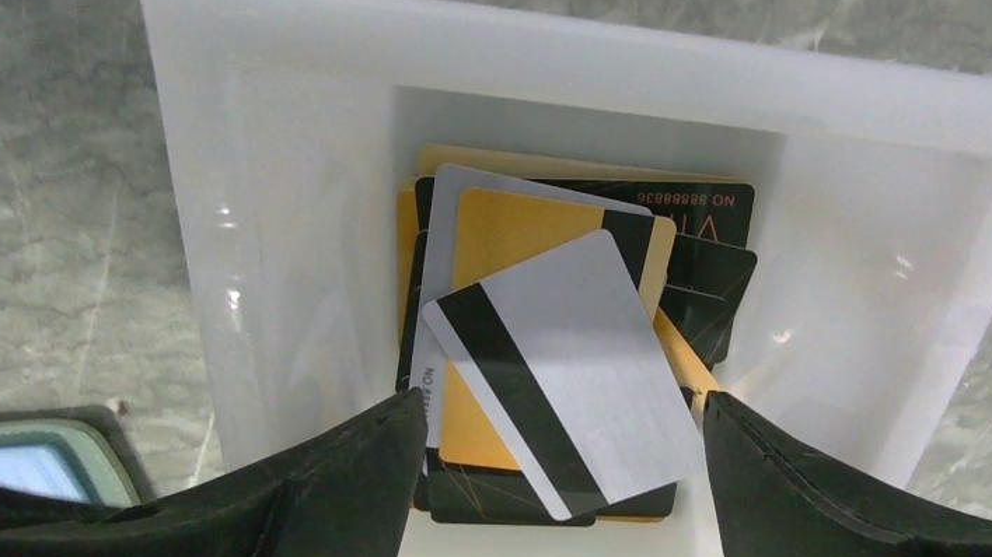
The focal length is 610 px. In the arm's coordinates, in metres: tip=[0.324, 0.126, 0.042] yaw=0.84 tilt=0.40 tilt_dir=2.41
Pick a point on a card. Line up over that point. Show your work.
Card: at (594, 455)
Going straight down, the gripper lands at: (561, 371)
Error right in the picture: about 0.009 m
Error up in the picture: about -0.028 m
Picture right, in the arm's axes = (cos(yaw), sin(yaw)) = (cos(0.84), sin(0.84)) = (0.667, 0.745)
Picture up, in the arm's axes = (-sin(yaw), cos(yaw)) = (-0.745, 0.667)
Move = error right * picture right + error up * picture up = 0.009 * (0.667, 0.745) + (-0.028) * (-0.745, 0.667) = (0.027, -0.012) m
Target = tip + move = (0.324, 0.126) + (0.027, -0.012) = (0.351, 0.114) m
Distance to move = sqrt(0.027^2 + (-0.012)^2) = 0.030 m
Lined up to begin with (within 0.02 m)? 0.030 >= 0.02, so no
